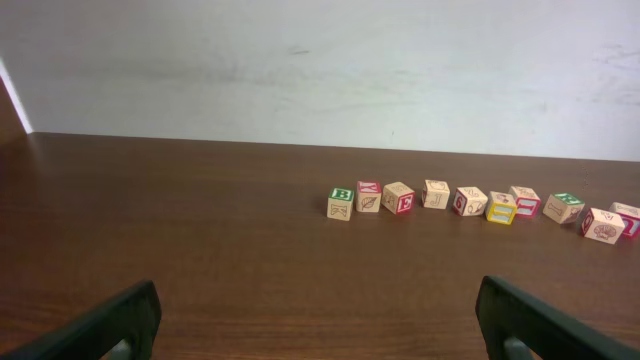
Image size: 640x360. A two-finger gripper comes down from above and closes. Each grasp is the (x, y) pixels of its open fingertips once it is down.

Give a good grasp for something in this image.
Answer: [[353, 193], [379, 213]]

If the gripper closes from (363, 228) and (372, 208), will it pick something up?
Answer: No

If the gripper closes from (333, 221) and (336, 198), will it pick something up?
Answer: Yes

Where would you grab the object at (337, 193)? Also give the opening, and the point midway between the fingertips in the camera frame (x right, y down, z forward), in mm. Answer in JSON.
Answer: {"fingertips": [[326, 200], [356, 219]], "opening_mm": 56, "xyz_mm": [26, 39, 432]}

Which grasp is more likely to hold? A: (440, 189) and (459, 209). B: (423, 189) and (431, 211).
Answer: B

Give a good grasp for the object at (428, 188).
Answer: [[419, 190], [438, 211]]

